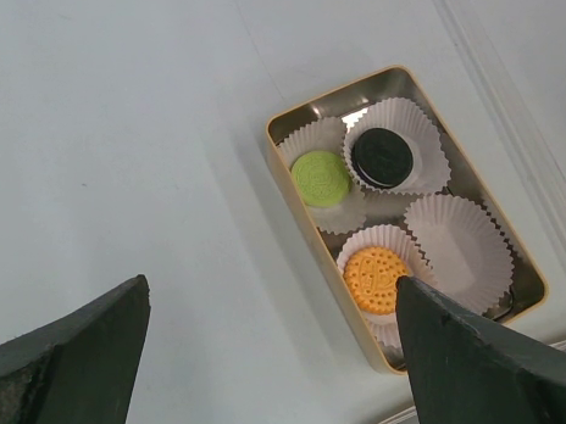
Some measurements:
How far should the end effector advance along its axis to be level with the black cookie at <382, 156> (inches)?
approx. 7.2 in
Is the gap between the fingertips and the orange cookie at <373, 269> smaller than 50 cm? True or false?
true
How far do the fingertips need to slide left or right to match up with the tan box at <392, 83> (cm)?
8.7 cm to the right
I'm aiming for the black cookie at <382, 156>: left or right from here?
right
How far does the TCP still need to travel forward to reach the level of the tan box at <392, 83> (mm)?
approx. 224 mm
